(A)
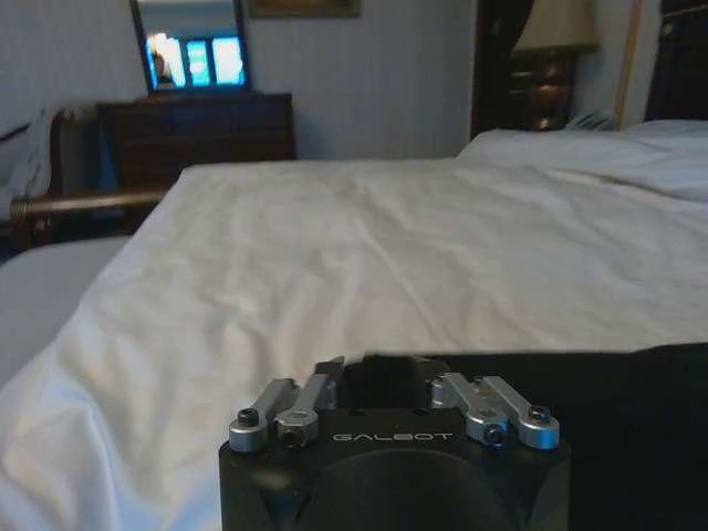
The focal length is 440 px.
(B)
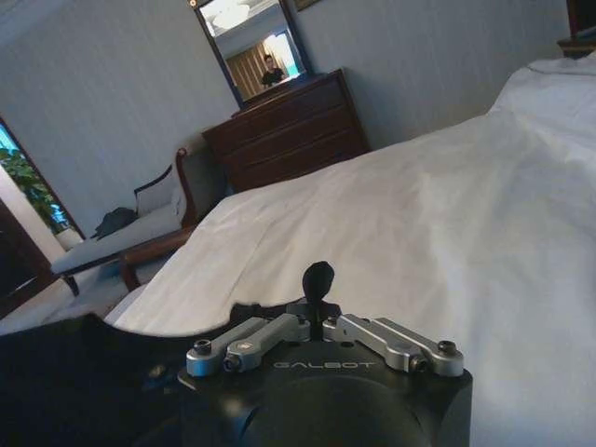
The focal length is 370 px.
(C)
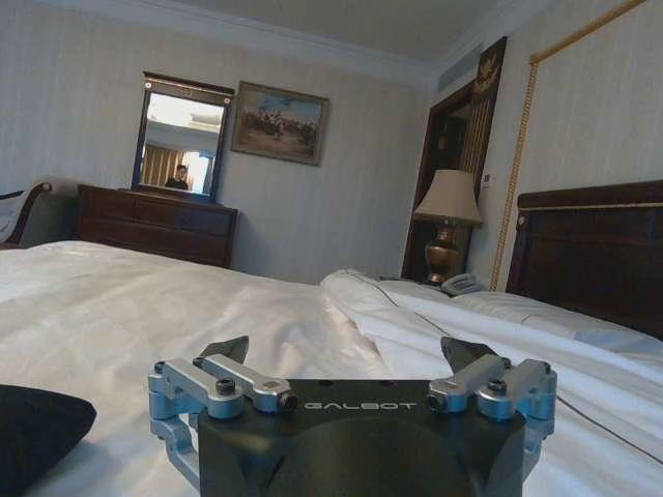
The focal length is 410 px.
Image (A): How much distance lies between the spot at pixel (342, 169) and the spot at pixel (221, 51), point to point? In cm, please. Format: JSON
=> {"estimate_cm": 226}
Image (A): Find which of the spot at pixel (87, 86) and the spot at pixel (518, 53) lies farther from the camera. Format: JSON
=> {"estimate": "spot at pixel (87, 86)"}
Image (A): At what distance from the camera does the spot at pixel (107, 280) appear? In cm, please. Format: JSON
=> {"estimate_cm": 64}
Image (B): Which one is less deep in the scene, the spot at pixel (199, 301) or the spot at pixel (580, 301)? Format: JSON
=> {"estimate": "spot at pixel (580, 301)"}
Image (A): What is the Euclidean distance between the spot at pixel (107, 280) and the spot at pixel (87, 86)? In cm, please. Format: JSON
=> {"estimate_cm": 298}
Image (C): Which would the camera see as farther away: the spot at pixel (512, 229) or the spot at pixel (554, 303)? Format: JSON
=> {"estimate": "spot at pixel (512, 229)"}
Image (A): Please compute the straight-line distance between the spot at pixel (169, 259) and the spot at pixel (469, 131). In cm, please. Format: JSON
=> {"estimate_cm": 354}
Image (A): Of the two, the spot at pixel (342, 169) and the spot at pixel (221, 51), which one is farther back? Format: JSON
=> {"estimate": "spot at pixel (221, 51)"}
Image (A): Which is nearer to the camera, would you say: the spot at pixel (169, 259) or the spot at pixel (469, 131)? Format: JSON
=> {"estimate": "spot at pixel (169, 259)"}
